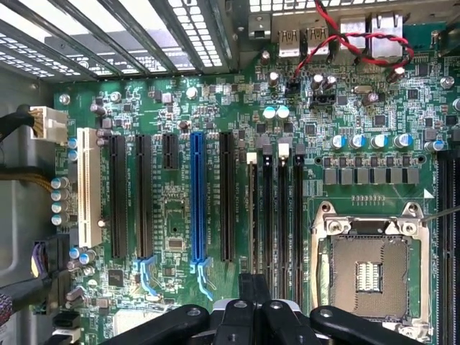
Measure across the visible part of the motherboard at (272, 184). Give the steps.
Real span ≈ 27.1 cm
Endpoints: (56, 185), (448, 184)
Apparent span = √((448 − 56)² + (185 − 184)²) = 392 px
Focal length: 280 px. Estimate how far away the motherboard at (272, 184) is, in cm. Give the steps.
Distance from the camera = focal length × real span ÷ apparent span = 280 × 27.1 ÷ 392 = 19.4 cm
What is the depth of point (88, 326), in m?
0.218
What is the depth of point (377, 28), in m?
0.160
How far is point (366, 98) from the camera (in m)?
0.183
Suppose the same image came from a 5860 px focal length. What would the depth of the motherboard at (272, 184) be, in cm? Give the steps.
Distance from the camera = focal length × real span ÷ apparent span = 5860 × 27.1 ÷ 392 = 405.1 cm
